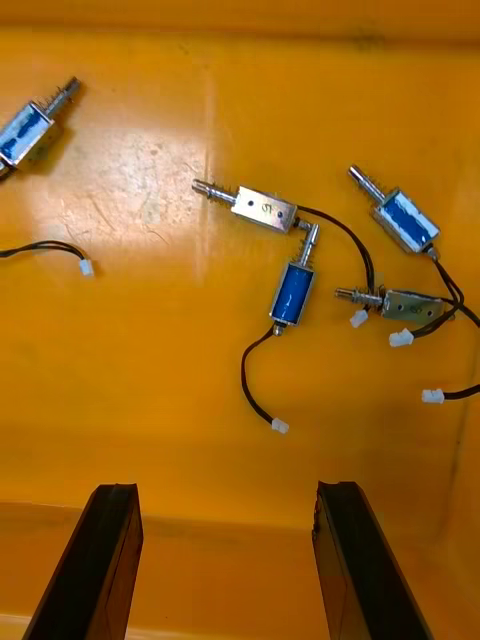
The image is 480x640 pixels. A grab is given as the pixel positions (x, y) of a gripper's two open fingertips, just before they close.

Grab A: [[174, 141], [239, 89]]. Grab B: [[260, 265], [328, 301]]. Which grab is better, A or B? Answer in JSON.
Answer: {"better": "B", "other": "misses"}

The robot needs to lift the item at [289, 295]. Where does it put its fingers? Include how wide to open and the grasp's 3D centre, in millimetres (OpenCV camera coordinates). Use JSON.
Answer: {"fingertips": [[257, 248], [320, 199]], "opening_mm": 40, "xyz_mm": [30, -44, 200]}

